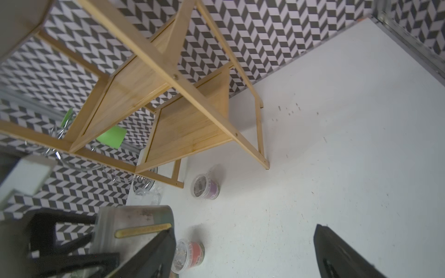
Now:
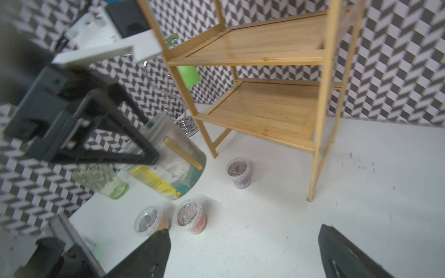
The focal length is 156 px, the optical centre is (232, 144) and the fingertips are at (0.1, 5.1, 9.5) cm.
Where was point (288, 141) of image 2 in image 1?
[212, 143]
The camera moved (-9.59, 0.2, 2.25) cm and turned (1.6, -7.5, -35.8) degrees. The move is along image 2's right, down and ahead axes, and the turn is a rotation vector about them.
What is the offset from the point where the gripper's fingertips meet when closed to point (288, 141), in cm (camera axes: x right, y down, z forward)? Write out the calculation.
Same point in image 1: (212, 143)
Lens distortion: small
Corrected for the turn = (212, 143) rotated by (-1.6, 7.5, 35.8) degrees = (234, 142)
Shift in x = 234 - 288 = -54 px
Pixels from centre = 234 - 232 = 2 px
Depth = (focal length × move right - pixels from centre × move ahead) / shift = (156 × (-9.59) - 2 × 2.25) / (-54) = (-1496.04 - 4.5) / (-54) = -1500.54 / (-54) = 27.8 cm
Right of the camera = (x - centre x) × depth / focal length = (288 - 232) × 27.8 / 156 = 10.0 cm
Down from the camera = (y - centre y) × depth / focal length = (141 - 144) × 27.8 / 156 = -0.5 cm
From the fingertips = (right, down, depth) - fingertips = (10.0, -0.5, 27.8) - (0.1, 5.1, 9.5) = (9.9, -5.6, 18.3) cm
Would the fingertips close on that exact spot? no
